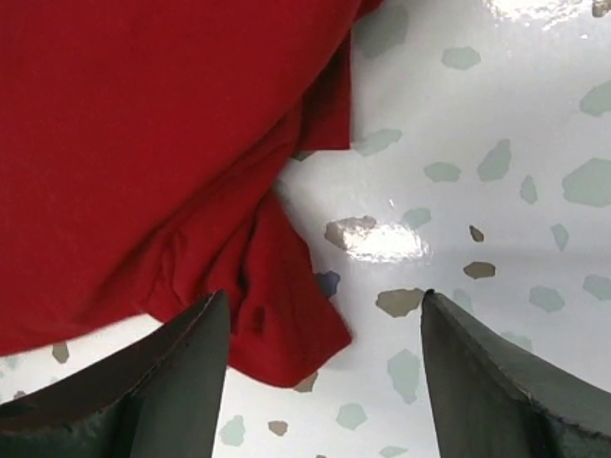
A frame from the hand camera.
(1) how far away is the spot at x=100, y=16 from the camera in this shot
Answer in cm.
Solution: 19.6 centimeters
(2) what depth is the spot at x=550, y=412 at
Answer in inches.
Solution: 2.8 inches
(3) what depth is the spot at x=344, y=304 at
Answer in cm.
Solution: 21.3 centimeters
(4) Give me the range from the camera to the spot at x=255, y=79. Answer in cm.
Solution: 17.1 centimeters
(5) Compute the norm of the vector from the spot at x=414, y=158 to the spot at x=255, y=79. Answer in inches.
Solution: 2.3 inches
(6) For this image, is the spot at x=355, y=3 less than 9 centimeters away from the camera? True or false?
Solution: False
